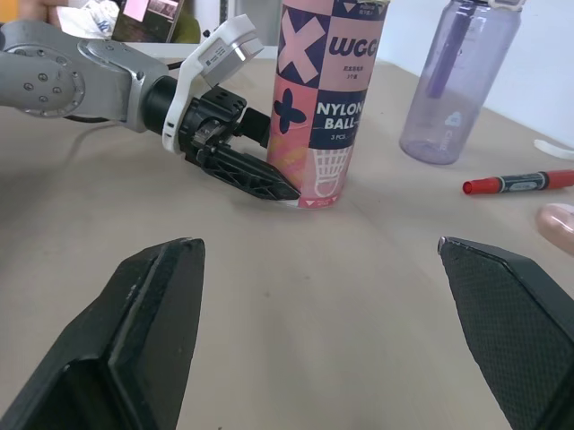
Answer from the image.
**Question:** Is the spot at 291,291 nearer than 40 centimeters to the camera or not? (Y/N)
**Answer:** Y

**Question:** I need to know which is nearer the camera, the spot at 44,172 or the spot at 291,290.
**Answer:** the spot at 291,290

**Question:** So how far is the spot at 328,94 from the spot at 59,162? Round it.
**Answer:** approx. 22 centimeters

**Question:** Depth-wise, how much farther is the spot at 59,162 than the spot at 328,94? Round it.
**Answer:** approx. 6 centimeters

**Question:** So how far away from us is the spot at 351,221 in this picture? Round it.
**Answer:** approx. 28 centimeters

